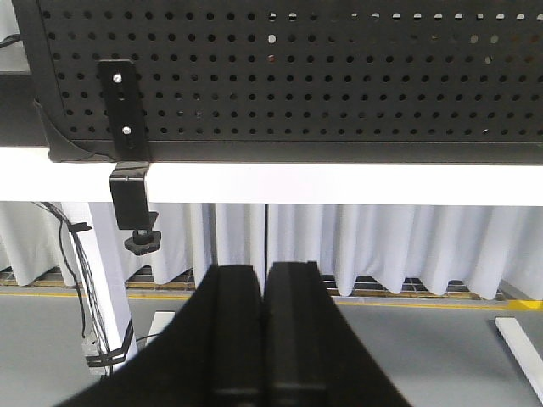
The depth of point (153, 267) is 139.3 centimeters.
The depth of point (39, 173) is 38.7 centimeters.
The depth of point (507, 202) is 37.7 centimeters.
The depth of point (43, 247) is 139.9 centimeters.
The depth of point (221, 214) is 124.6 centimeters.
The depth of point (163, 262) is 138.2 centimeters.
